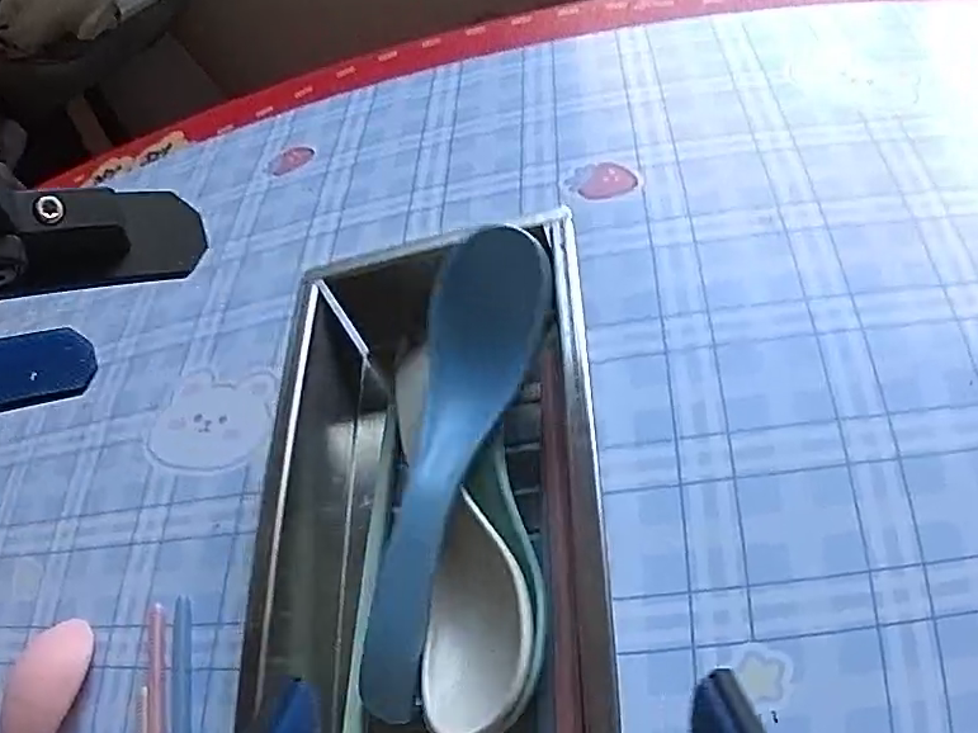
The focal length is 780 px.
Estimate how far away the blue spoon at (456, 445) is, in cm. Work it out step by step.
Physical size ≈ 14.9 cm
Edges: (392, 722), (508, 226)
Size in pixels = √((508 − 392)² + (722 − 226)²) = 509 px
Distance from the camera = focal length × physical size ÷ size in pixels = 780 × 14.9 ÷ 509 = 22.8 cm
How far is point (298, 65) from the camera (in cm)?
109.9
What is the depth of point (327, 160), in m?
0.375
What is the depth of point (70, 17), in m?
0.781
